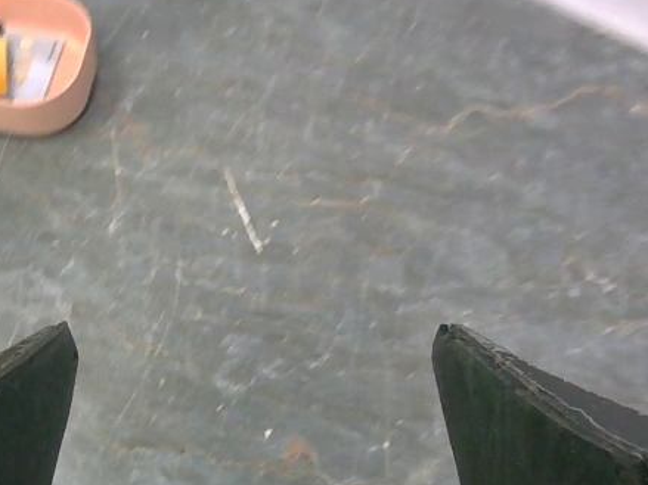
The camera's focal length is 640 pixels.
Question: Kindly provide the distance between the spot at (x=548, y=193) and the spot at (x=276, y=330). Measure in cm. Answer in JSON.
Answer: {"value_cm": 23}

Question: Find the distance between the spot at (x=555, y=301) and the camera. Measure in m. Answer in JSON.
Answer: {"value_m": 0.45}

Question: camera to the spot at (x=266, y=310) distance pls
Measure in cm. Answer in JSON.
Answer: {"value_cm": 42}

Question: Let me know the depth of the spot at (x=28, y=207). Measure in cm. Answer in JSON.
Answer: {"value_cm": 42}

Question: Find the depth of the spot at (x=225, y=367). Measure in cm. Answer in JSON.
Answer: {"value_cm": 40}

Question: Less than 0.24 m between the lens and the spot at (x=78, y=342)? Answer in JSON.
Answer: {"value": false}

